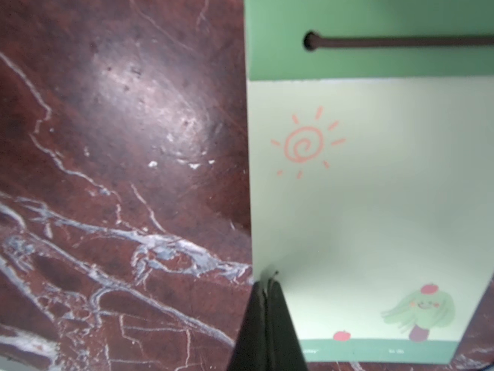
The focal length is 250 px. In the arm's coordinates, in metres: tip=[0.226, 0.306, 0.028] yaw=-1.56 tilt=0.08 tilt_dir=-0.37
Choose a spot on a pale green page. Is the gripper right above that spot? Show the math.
Pale green page: at (384, 211)
Going straight down, the gripper lands at: (264, 254)
Gap right in the image: about 0.038 m
Gap up in the image: about 0.035 m
Image right, in the arm's axes = (cos(yaw), sin(yaw)) = (cos(-1.56), sin(-1.56)) = (0.011, -1.000)
Image up, in the arm's axes = (-sin(yaw), cos(yaw)) = (1.000, 0.011)
Move = gap right * image right + gap up * image up = 0.038 * (0.011, -1.000) + 0.035 * (1.000, 0.011) = (0.035, -0.038) m
Target = tip + move = (0.226, 0.306) + (0.035, -0.038) = (0.261, 0.268) m
Distance to move = sqrt(0.035^2 + (-0.038)^2) = 0.052 m
Lined up (within 0.02 m)? 0.052 >= 0.02, so no
